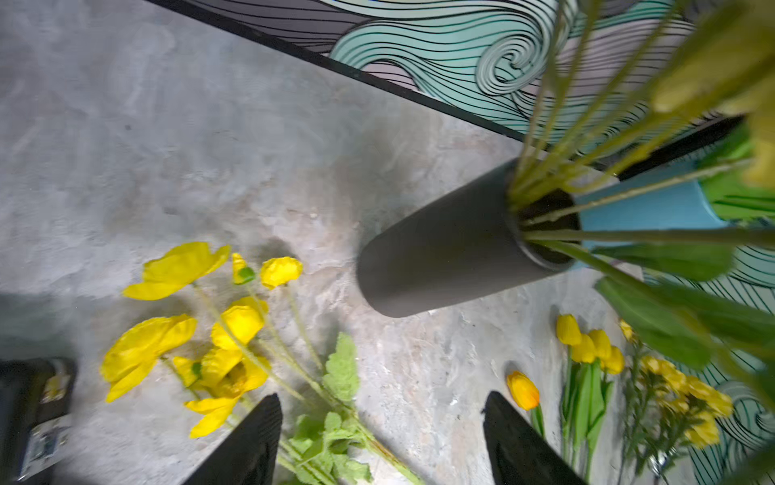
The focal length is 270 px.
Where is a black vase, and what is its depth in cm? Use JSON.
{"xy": [453, 255], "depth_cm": 18.4}
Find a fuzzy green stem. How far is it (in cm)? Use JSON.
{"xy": [248, 354], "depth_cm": 24.3}
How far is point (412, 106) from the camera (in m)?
0.442
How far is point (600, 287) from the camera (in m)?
0.126
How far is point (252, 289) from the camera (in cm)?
28.6
